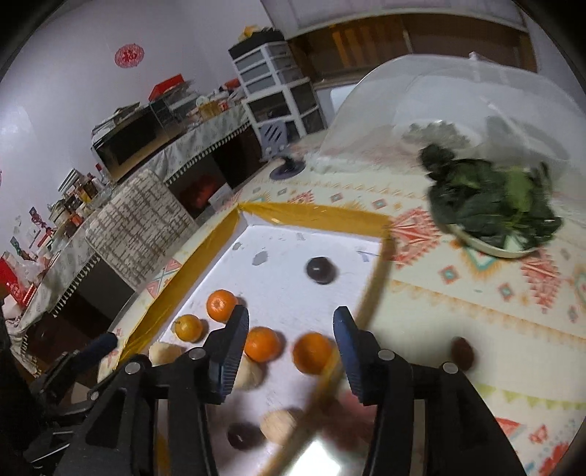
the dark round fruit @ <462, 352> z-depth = 5 in
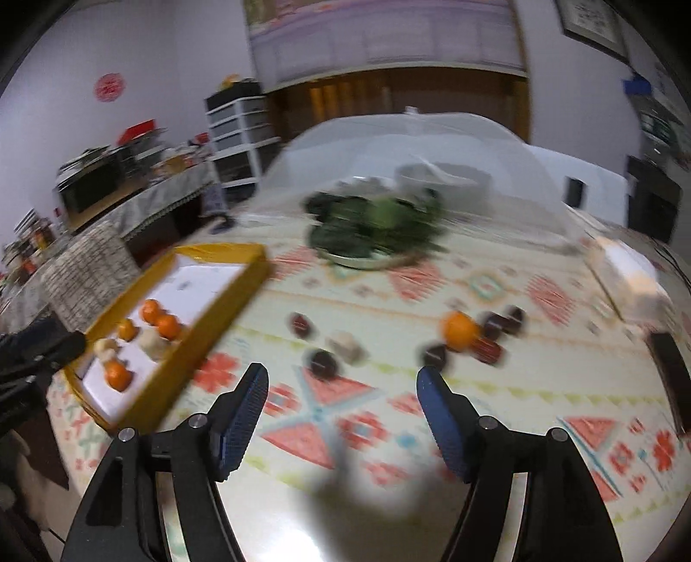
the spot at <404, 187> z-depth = 17 in
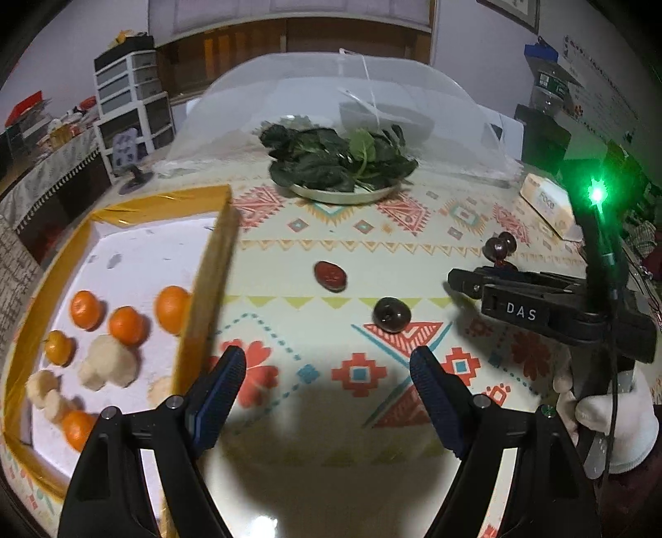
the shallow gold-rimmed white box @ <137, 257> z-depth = 9 in
